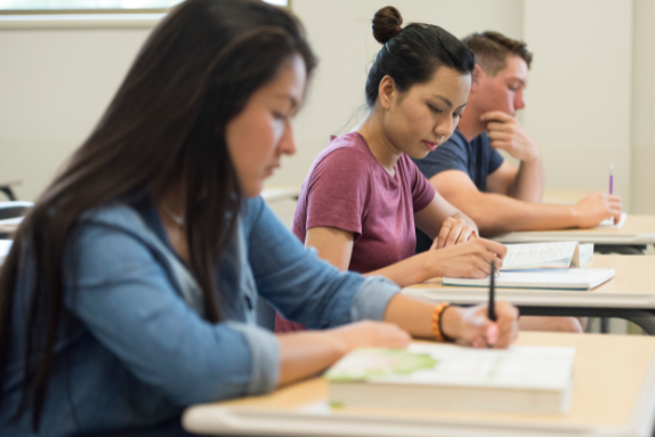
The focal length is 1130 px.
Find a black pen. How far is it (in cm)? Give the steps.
Pixel: (492, 298)
Edges: (488, 348), (493, 261)
Size in pixels = √((493 − 488)² + (348 − 261)²) = 87 px
Real size ≈ 9.8 cm
Depth = focal length × real size / size in pixels = 1130 × 9.8 / 87 = 127.3 cm
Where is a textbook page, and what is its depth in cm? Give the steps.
Pixel: (542, 256)
Edges: (504, 258), (579, 253)
Size in pixels = √((579 − 504)² + (258 − 253)²) = 75 px
Real size ≈ 11.4 cm
Depth = focal length × real size / size in pixels = 1130 × 11.4 / 75 = 171.8 cm
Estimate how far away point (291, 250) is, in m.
1.385
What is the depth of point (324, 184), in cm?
165.6
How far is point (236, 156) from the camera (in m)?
1.198
